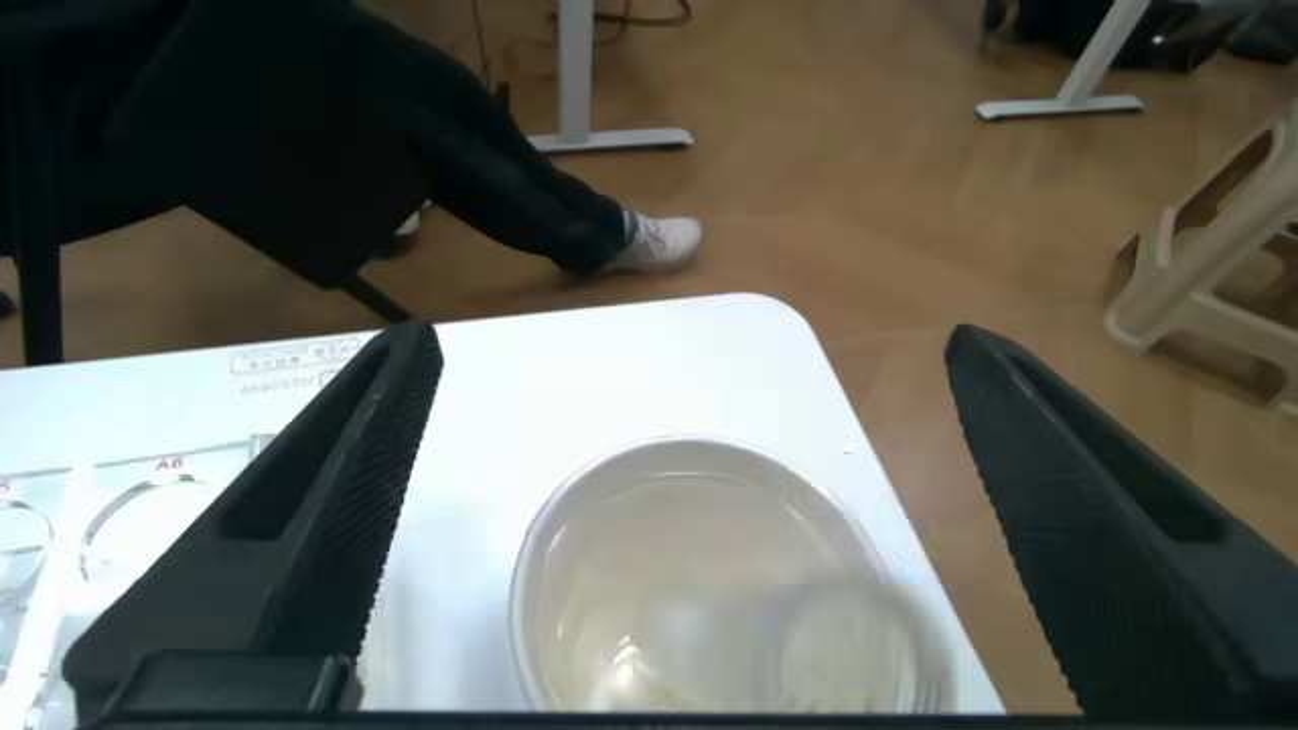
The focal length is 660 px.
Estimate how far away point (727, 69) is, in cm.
191.1
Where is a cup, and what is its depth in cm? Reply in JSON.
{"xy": [690, 451], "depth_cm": 15.0}
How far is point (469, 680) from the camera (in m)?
0.200
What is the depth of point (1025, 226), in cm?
158.2
